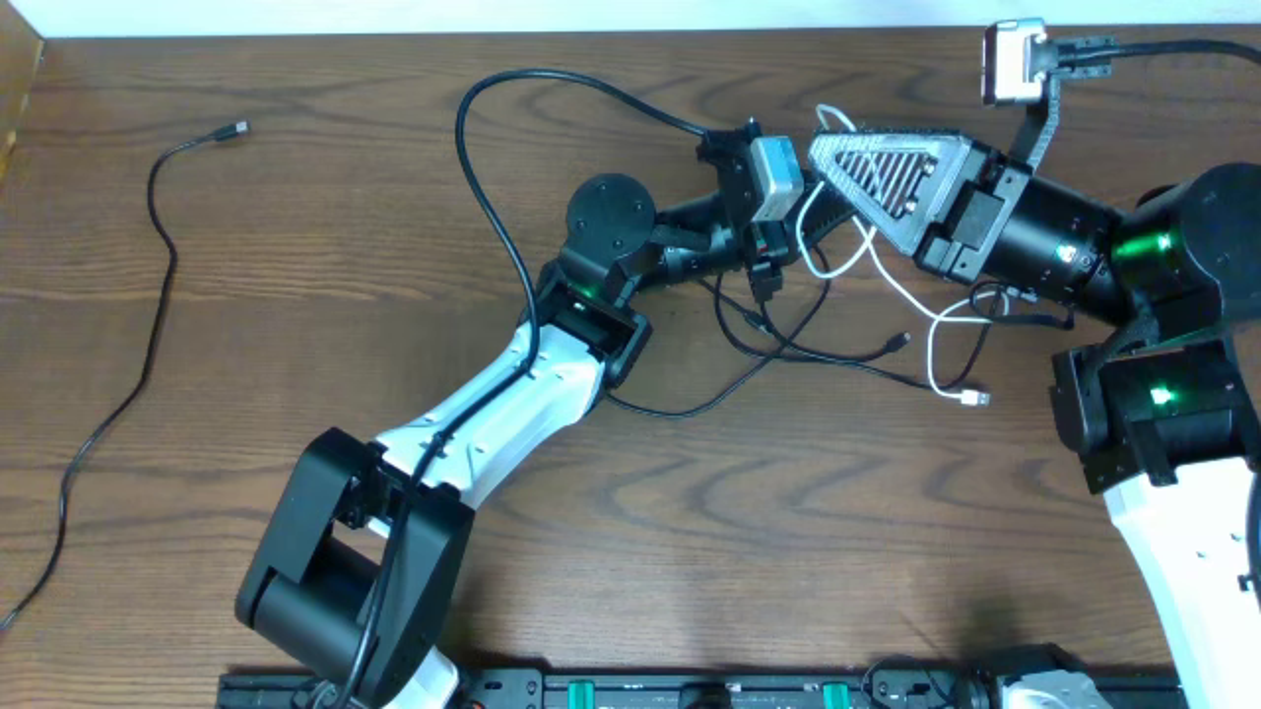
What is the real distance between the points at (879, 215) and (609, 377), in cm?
22.7
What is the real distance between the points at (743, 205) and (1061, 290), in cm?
21.9
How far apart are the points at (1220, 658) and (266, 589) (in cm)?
46.3
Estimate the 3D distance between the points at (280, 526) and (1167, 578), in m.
0.445
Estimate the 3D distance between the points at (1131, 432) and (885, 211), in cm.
16.5
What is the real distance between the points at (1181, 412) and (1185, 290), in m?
0.074
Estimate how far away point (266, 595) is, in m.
0.464
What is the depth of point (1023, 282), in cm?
48.2
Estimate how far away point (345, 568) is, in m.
0.475
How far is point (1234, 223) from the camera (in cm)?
39.0
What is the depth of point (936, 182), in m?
0.479
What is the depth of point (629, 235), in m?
0.558
